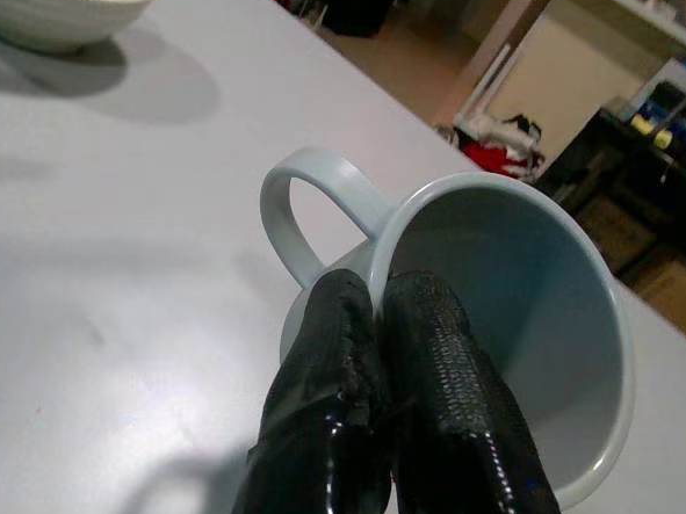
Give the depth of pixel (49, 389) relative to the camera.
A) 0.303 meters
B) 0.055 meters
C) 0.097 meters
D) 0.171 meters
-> D)
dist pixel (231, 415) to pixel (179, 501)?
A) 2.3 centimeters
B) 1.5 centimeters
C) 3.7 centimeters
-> C)
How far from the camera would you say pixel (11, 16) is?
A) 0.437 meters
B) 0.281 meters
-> B)
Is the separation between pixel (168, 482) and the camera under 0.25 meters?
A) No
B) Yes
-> B)
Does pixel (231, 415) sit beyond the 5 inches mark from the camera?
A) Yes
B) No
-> A)
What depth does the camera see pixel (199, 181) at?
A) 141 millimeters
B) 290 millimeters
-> B)
